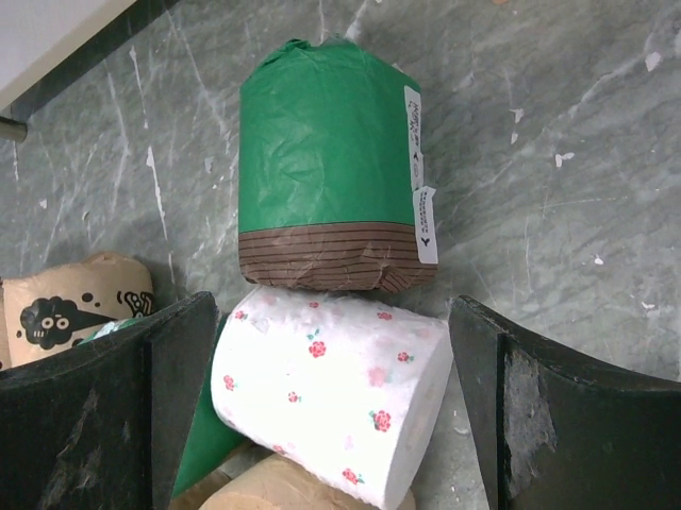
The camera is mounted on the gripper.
Input: If the image is cropped to the columns between its right edge and the plain tan roll @ (275, 483)'s center, is the white sticker @ (424, 220)'s center inside the crop?
Output: yes
Input: To shift a digital zoom from framing the white sticker @ (424, 220) to framing the plain tan roll @ (275, 483), which horizontal direction must the view pan in the image, left or right?
Output: left
Input: In OpenGL-style texture coordinates with v = 0 at the bottom of the image, which has the smaller v, the plain tan roll @ (275, 483) or the white sticker @ (424, 220)?
Output: the plain tan roll
